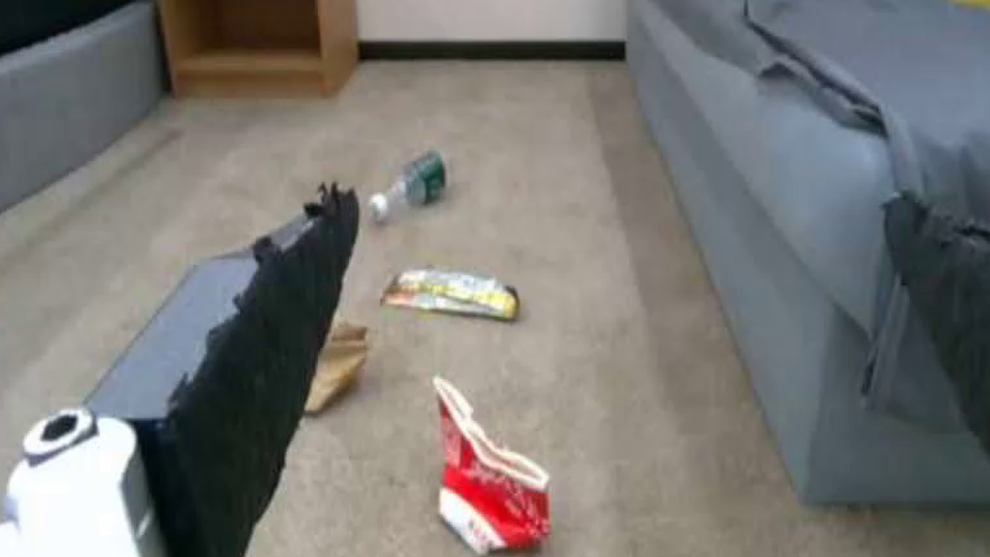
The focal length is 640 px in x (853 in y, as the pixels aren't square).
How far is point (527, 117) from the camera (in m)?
1.57
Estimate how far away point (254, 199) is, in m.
1.19
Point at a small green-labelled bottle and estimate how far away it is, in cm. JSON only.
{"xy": [422, 182], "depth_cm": 115.1}
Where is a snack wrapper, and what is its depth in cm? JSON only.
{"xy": [452, 292], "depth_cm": 92.5}
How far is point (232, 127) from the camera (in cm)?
148.3
